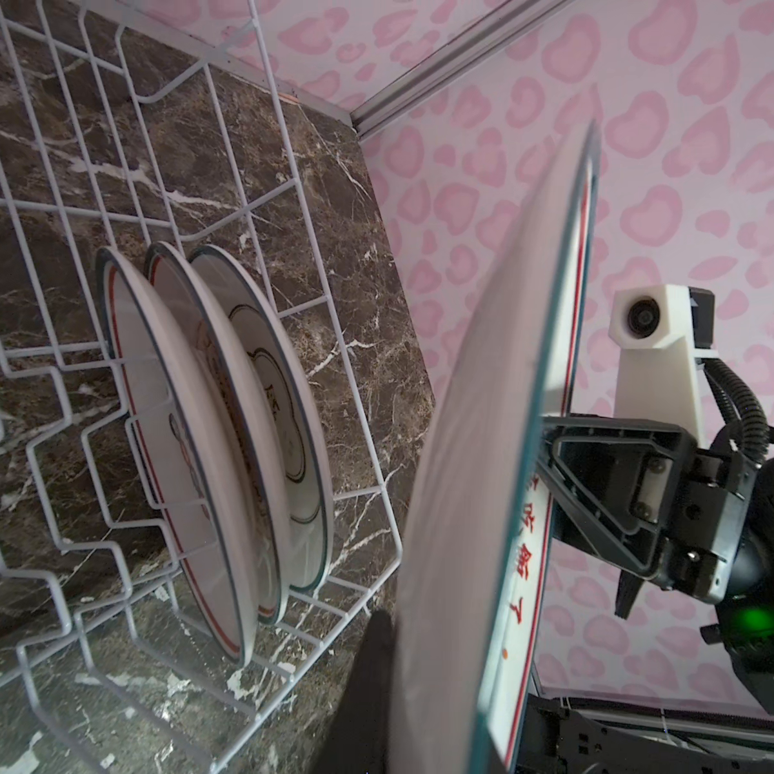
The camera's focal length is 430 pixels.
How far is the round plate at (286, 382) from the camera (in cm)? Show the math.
Physical size ≈ 14.9 cm
Edges: (229, 255), (327, 571)
Size in pixels = √((327 − 229)² + (571 − 255)²) = 331 px
Distance from the camera = focal length × physical size / size in pixels = 430 × 14.9 / 331 = 19.4 cm
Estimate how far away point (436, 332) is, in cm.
76.1
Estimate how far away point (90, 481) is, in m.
0.274
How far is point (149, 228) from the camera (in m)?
0.342
